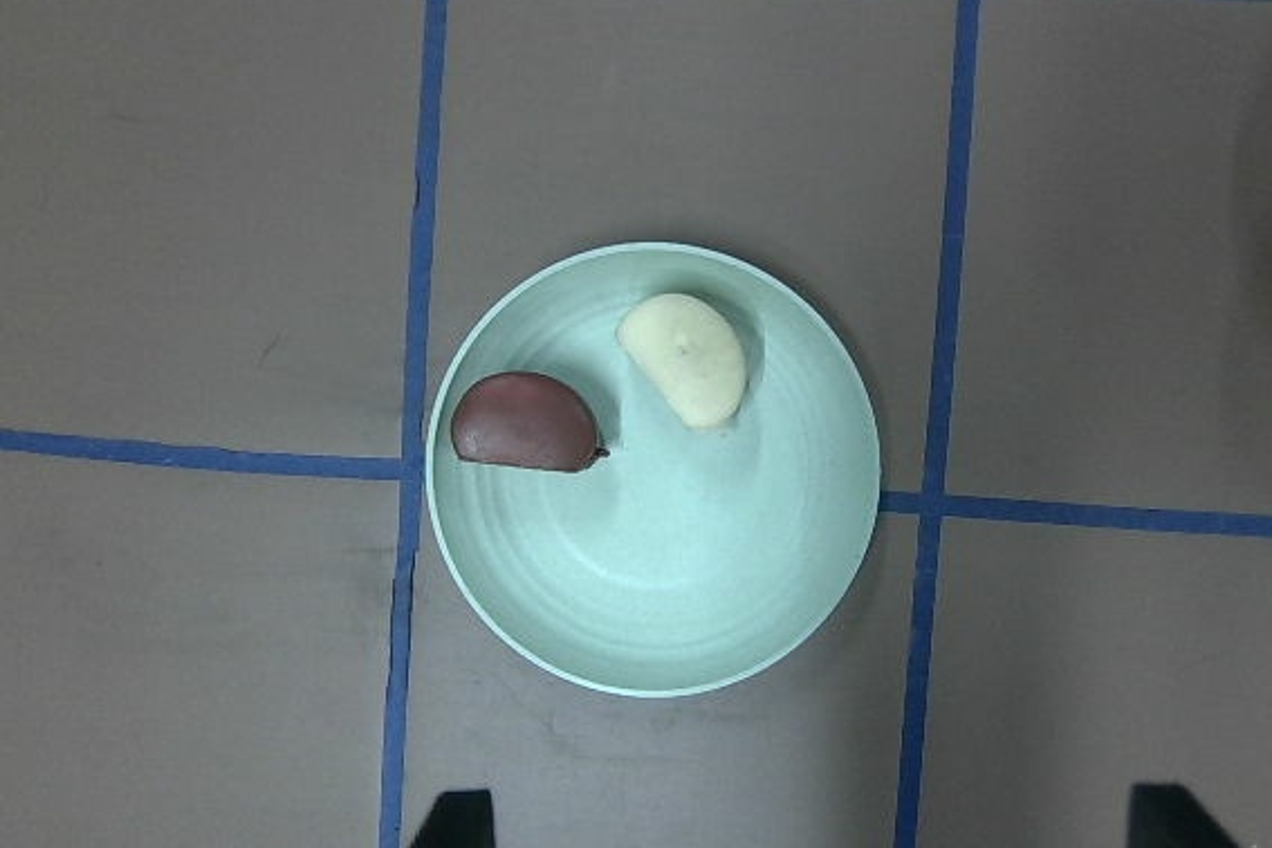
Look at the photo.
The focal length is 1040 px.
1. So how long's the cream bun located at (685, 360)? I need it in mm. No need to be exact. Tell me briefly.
around 61mm
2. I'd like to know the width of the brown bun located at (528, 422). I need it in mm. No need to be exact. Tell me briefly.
Best guess: 42mm.
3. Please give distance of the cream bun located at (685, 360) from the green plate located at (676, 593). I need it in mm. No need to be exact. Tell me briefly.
Around 112mm, point to point.
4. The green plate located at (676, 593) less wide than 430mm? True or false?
true
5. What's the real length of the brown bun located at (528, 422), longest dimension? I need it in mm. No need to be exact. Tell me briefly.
About 61mm.
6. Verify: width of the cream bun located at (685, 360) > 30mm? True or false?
true
